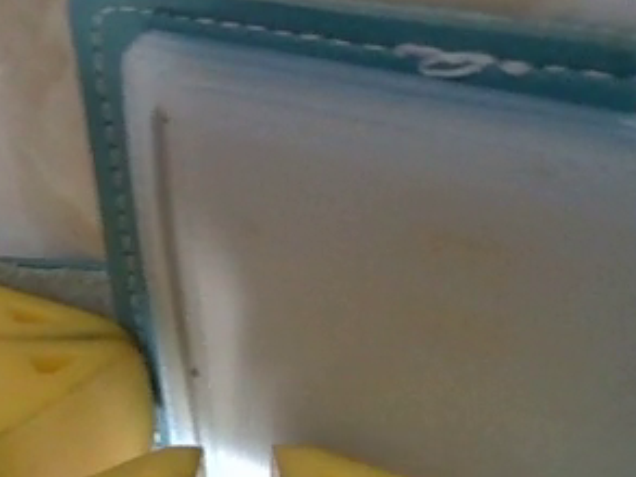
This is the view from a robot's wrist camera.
If I'm looking through this camera, how far away is the surface at (140, 289)?
A) 0.069 metres
B) 0.103 metres
B
Looking at this photo, what's the depth of the surface at (64, 458)?
A) 0.093 metres
B) 0.141 metres
C) 0.061 metres
A
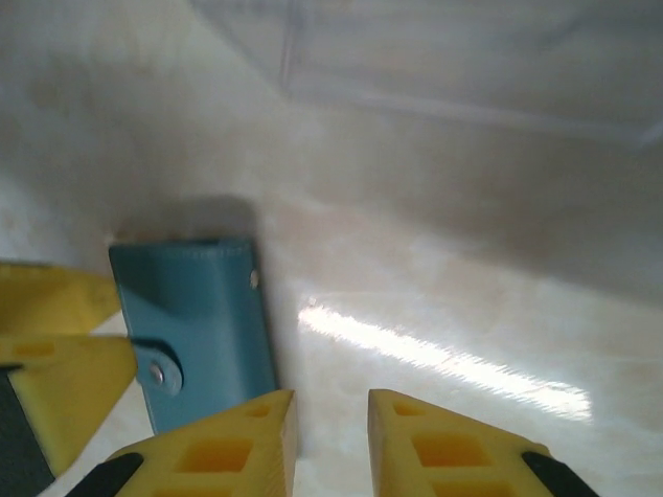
If I'm looking through this camera, how far away is the surface at (249, 344)?
A) 0.153 metres
B) 0.072 metres
C) 0.105 metres
A
Looking at this photo, what's the depth of the surface at (636, 111)?
A) 0.097 metres
B) 0.060 metres
A
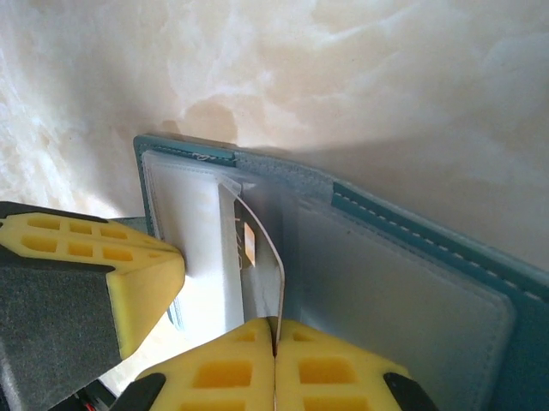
If I'm looking through this camera, how far away is the surface at (129, 327)?
A) 0.026 metres
B) 0.069 metres
C) 0.042 metres
D) 0.114 metres
D
Looking at this photo, what's the depth of the surface at (278, 343)?
A) 0.038 metres
B) 0.150 metres
C) 0.019 metres
D) 0.075 metres
D
